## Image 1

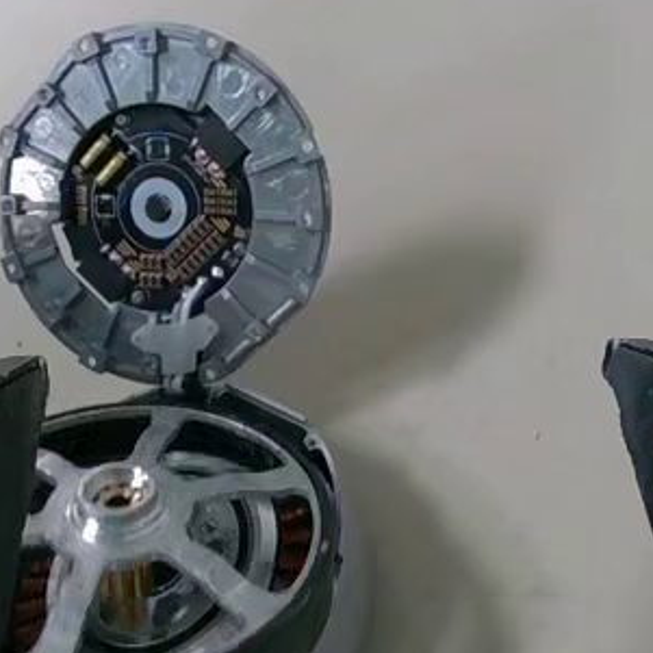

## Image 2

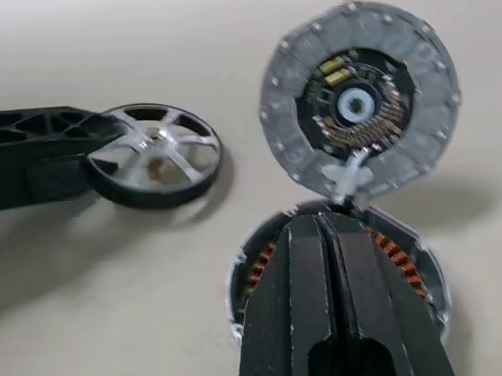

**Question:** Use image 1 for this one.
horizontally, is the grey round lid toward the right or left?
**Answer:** Left.

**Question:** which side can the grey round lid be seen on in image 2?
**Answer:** Right.

